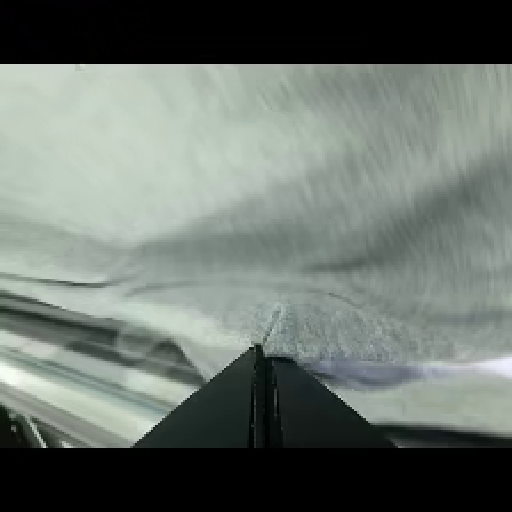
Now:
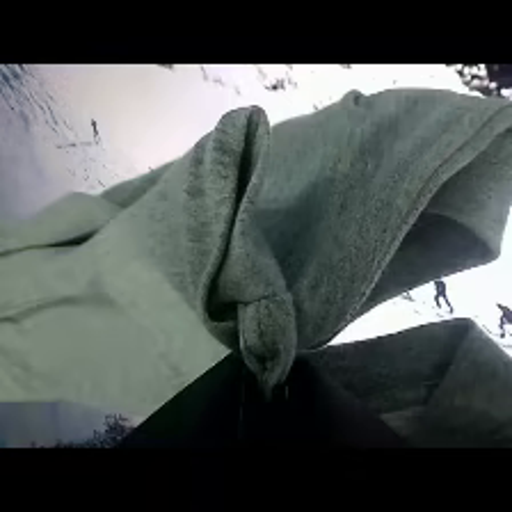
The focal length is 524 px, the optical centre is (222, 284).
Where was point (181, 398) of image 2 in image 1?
on the gripper
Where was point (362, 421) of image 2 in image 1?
on the gripper
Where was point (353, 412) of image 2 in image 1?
on the gripper
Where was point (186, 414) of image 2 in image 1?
on the gripper
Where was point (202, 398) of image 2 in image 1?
on the gripper
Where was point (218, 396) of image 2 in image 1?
on the gripper
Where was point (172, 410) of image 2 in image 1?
on the gripper
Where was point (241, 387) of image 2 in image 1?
on the gripper
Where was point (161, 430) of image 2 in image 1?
on the gripper
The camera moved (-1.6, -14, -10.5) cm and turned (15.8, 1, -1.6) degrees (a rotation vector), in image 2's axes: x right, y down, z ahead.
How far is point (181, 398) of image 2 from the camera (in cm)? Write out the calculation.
Same point in image 1: it moves with the camera, so can't triangulate
Depth ≈ 12.4 cm
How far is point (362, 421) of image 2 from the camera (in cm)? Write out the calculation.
Same point in image 1: it moves with the camera, so can't triangulate
Depth ≈ 11.0 cm
